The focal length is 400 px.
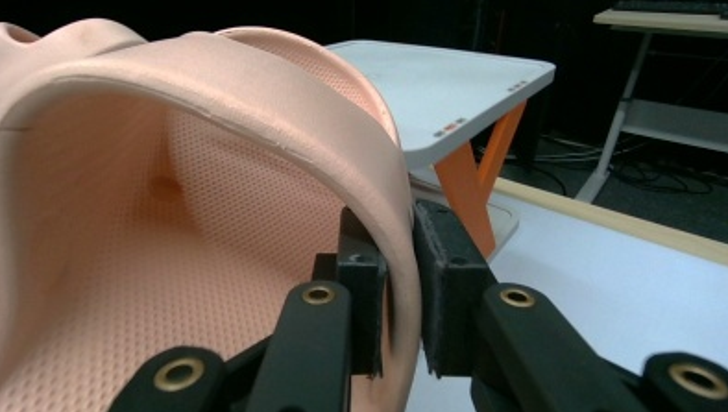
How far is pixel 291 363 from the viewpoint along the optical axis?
2.11 inches

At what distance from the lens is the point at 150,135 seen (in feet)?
0.465

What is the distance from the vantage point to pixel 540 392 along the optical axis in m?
0.049

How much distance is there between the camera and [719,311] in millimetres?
349

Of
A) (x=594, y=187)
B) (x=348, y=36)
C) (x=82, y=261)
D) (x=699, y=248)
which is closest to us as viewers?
(x=82, y=261)

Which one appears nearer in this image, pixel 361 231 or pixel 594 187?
pixel 361 231

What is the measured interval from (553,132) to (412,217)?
2511mm

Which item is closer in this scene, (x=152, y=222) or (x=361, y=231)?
(x=361, y=231)

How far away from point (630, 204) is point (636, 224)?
4.894 feet

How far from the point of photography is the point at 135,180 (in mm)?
147

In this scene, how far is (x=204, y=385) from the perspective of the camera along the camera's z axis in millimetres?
52

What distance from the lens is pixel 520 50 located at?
1749 mm

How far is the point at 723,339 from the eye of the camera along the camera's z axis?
324mm

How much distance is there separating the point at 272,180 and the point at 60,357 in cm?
8.7

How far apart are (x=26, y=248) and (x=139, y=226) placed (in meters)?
0.052

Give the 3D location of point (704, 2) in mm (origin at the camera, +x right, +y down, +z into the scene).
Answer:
(1172, -700, 1396)

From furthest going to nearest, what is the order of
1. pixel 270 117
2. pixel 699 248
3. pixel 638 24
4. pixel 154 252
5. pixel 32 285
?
pixel 638 24 → pixel 699 248 → pixel 154 252 → pixel 32 285 → pixel 270 117

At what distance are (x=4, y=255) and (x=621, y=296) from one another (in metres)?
0.421

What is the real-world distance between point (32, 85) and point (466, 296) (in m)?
0.093

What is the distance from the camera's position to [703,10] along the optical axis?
1.349 metres

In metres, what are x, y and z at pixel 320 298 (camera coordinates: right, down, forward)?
(-0.008, 0.016, 0.069)

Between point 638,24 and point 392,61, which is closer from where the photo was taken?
point 392,61

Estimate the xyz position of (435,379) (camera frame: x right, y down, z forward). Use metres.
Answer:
(0.052, 0.126, 0.294)
